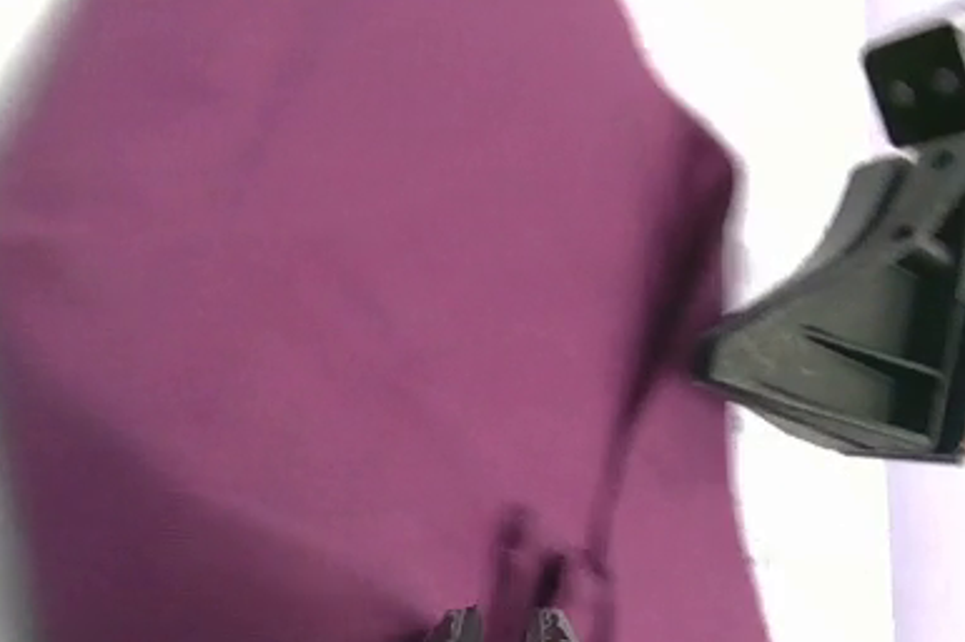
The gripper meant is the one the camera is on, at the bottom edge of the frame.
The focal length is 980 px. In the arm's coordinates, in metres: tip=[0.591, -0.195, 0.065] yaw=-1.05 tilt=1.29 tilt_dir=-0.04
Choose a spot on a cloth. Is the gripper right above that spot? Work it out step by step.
Cloth: pixel (347, 211)
Spot straight below the gripper: (316, 611)
Error right in the picture: about 0.004 m
Error up in the picture: about 0.071 m
Picture right, in the arm's axes = (cos(yaw), sin(yaw)) = (cos(-1.05), sin(-1.05)) = (0.498, -0.867)
Picture up, in the arm's axes = (-sin(yaw), cos(yaw)) = (0.867, 0.498)
Move = error right * picture right + error up * picture up = 0.004 * (0.498, -0.867) + 0.071 * (0.867, 0.498) = (0.064, 0.032) m
New position = tip + move = (0.591, -0.195) + (0.064, 0.032) = (0.655, -0.163) m
Length of the move = sqrt(0.064^2 + 0.032^2) = 0.072 m
Lined up (within 0.02 m)? 0.072 >= 0.02, so no
